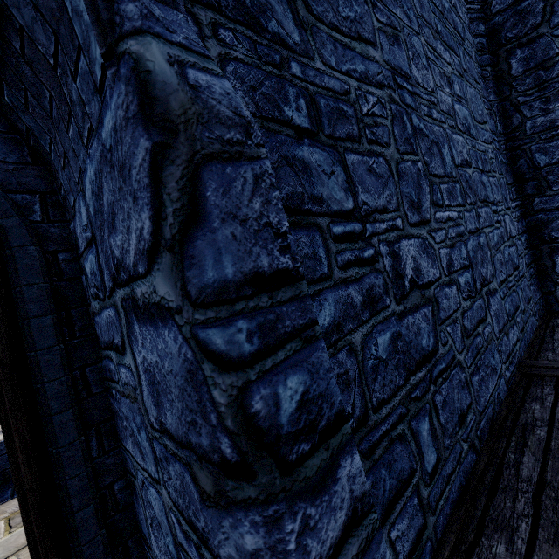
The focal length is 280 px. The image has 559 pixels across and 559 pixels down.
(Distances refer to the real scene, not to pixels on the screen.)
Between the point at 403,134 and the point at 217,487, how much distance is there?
2.52 metres

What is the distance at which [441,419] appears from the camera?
6.04 ft

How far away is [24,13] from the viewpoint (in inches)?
40.3

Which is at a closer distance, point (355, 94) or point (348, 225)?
point (348, 225)

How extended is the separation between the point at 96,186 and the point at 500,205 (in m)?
5.04

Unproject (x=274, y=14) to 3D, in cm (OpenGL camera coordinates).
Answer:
(-2, 132, -139)

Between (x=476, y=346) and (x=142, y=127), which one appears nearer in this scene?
(x=142, y=127)

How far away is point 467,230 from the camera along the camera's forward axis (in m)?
2.88

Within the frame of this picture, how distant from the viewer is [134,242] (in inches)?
35.1

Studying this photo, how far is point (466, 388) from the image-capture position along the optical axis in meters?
2.20

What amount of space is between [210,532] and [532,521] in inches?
76.9

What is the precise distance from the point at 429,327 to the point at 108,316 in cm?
198

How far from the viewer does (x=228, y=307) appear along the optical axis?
0.70m

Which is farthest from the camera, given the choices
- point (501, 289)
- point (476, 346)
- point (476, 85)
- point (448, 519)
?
point (476, 85)

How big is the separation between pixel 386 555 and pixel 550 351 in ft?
13.4

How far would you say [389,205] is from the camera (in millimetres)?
1855

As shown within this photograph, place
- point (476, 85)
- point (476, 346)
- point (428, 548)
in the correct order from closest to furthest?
point (428, 548) → point (476, 346) → point (476, 85)

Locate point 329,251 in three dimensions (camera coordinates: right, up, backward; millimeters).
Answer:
(246, 139, -1370)

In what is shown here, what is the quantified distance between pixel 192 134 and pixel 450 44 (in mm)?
4701

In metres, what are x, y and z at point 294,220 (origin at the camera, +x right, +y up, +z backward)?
(0.07, 0.26, -1.25)

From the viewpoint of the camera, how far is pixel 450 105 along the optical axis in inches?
126

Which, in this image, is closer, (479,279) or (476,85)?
(479,279)

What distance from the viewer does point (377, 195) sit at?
1771 millimetres
